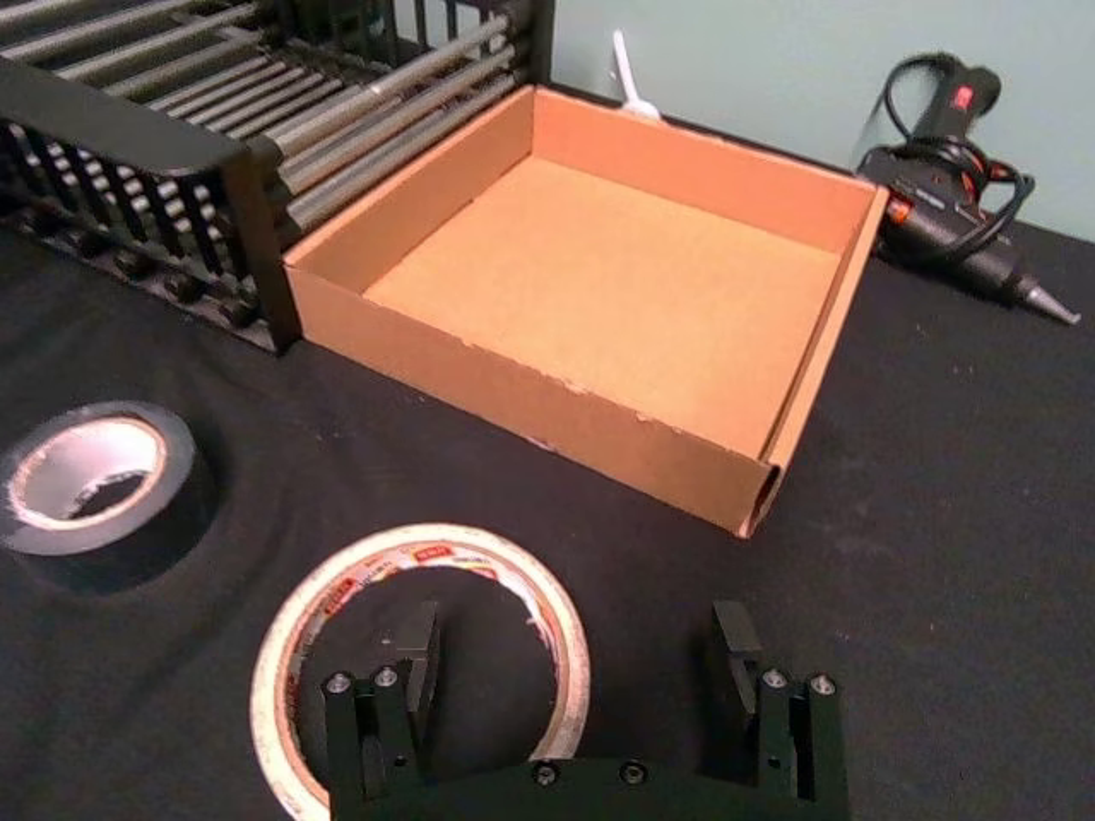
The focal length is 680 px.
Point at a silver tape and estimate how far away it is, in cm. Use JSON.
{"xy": [122, 544], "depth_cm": 19.3}
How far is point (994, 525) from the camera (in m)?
0.238
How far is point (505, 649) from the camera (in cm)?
19.9
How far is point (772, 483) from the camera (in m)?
0.210
